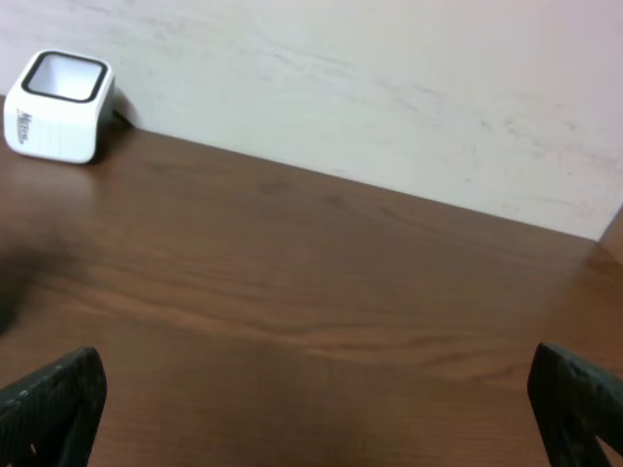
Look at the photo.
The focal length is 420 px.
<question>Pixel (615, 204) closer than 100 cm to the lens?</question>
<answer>yes</answer>
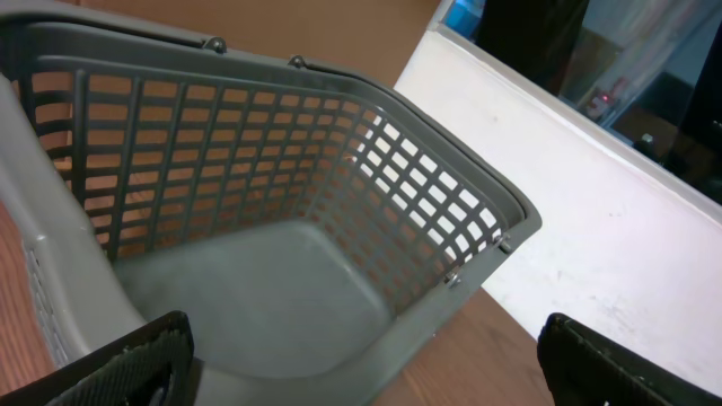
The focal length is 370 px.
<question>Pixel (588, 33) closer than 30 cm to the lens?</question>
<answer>no</answer>
